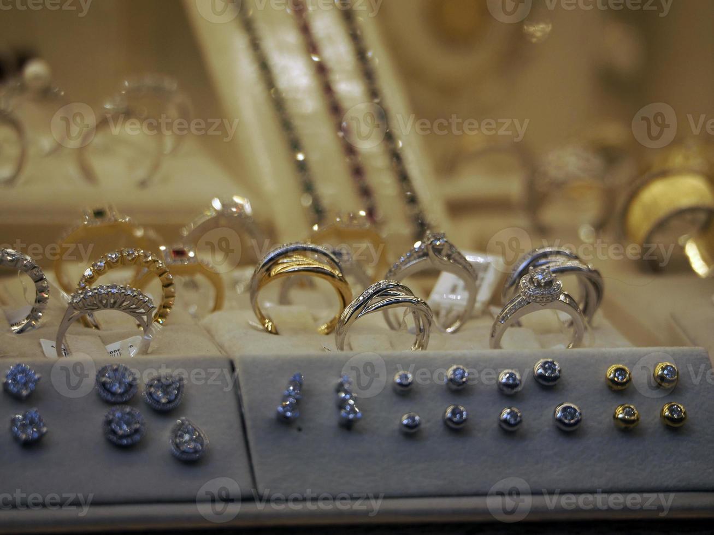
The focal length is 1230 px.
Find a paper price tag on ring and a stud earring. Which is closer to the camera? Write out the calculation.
Paper price tag on ring: at (457, 288), depth ≈ 28.9 cm
Stud earring: at (347, 403), depth ≈ 23.6 cm
Comparison: 23.6 < 28.9
Closer: stud earring
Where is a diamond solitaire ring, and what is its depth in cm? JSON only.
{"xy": [441, 262], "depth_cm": 27.0}
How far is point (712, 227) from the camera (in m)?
0.341
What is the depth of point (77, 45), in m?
0.407
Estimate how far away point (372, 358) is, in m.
0.240
